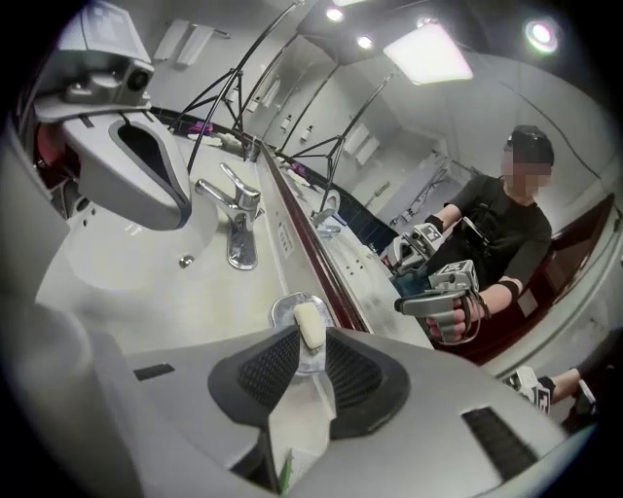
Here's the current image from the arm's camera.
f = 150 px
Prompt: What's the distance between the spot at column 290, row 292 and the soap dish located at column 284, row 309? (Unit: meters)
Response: 0.114

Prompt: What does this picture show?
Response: A gripper's dark jaws are around a pale bar of soap beside a bathroom sink, with a person wearing hand-held devices reflected in a mirror.

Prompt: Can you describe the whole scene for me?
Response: This is a fisheye view of a washroom counter with a white sink, a chrome faucet and a pale bar of soap near the gripper's black textured jaws. Another grey gripper device is at the upper left. A large mirror reflects a person in a dark shirt and cap, with bright lights overhead.

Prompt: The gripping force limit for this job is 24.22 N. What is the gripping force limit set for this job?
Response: The gripping force limit is 24.22 N.

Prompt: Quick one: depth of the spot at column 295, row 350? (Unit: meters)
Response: 0.101

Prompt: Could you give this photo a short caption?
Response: Gripper reaching for soap by a sink

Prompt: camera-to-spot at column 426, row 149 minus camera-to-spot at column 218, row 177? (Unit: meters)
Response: 0.770

